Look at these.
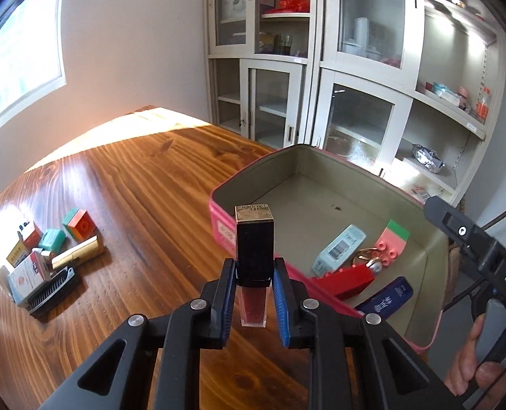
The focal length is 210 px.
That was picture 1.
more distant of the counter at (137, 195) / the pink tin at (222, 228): counter
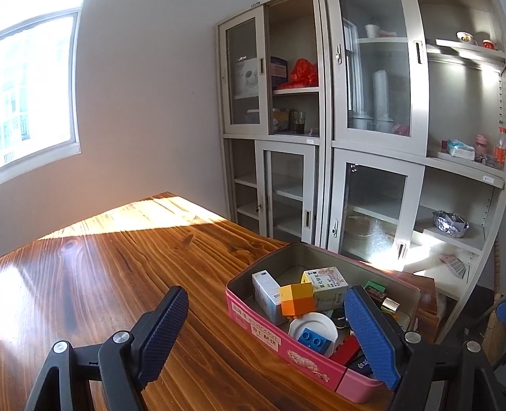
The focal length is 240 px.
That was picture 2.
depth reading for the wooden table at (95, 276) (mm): 419
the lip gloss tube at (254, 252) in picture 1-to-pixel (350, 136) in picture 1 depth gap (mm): 792
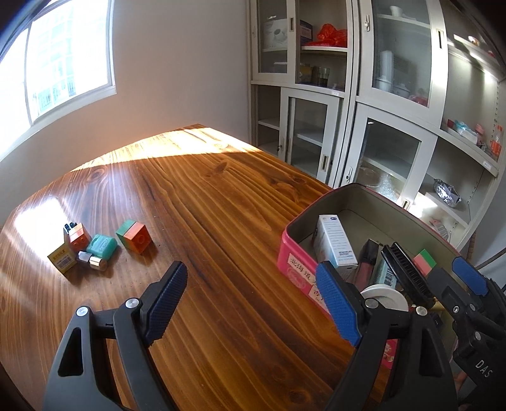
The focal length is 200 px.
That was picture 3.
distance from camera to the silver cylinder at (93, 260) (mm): 198
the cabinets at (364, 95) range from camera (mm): 682
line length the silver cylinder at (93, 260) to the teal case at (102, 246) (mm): 28
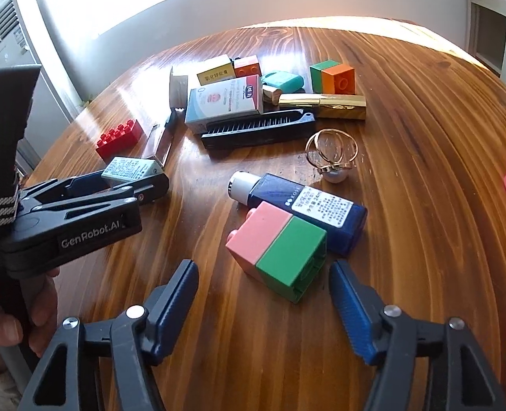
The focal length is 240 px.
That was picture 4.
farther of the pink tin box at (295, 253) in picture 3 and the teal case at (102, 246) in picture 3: teal case
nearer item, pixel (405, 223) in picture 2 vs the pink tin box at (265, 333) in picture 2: pink tin box at (265, 333) in picture 2
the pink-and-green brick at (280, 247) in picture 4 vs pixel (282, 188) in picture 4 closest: pink-and-green brick at (280, 247) in picture 4
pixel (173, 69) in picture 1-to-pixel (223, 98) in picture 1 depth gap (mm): 324
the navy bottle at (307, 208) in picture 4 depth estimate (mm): 128
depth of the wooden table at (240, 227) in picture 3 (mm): 279
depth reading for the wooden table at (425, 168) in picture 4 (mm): 148
